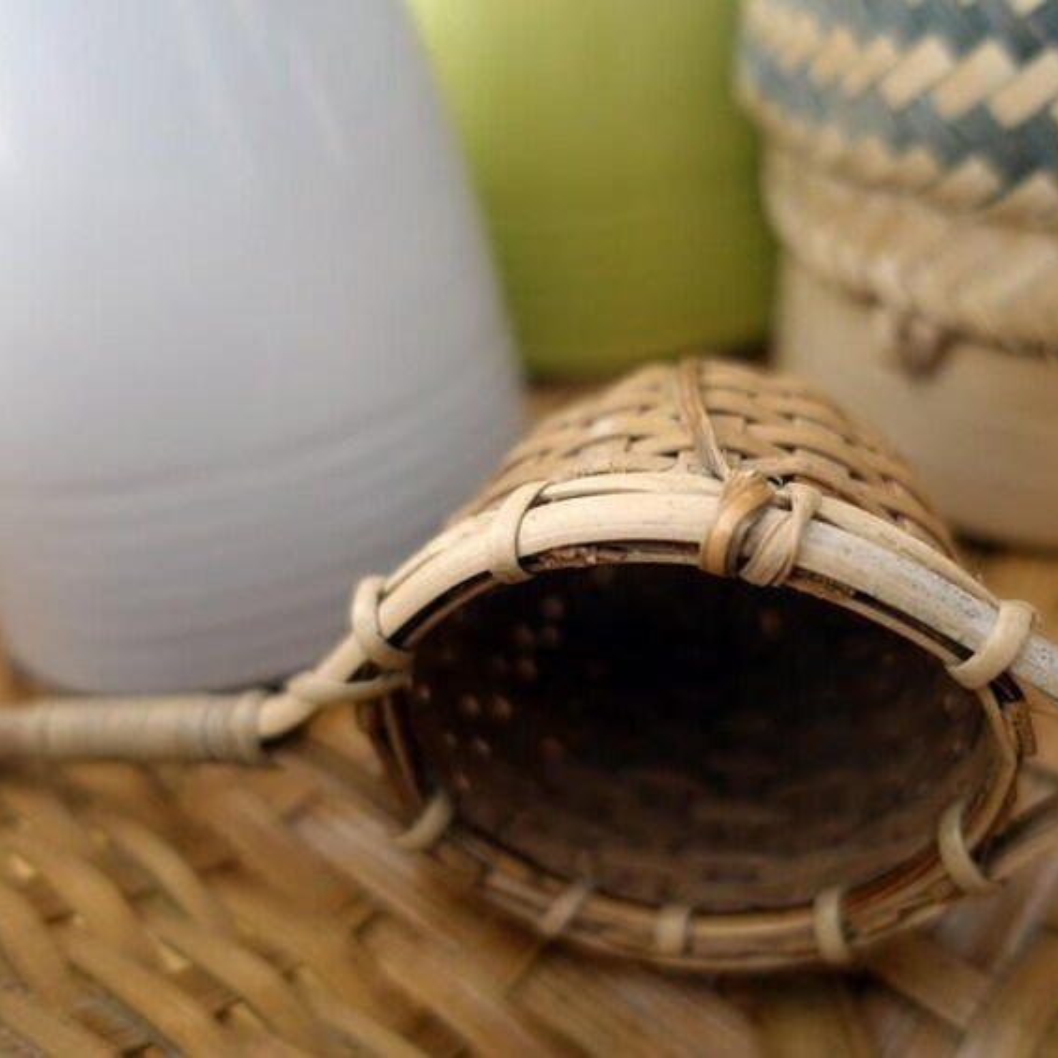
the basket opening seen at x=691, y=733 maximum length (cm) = 7
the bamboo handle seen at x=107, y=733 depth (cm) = 26
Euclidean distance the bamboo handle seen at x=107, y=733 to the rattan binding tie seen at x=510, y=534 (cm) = 7
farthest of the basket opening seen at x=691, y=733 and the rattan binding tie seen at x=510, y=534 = basket opening
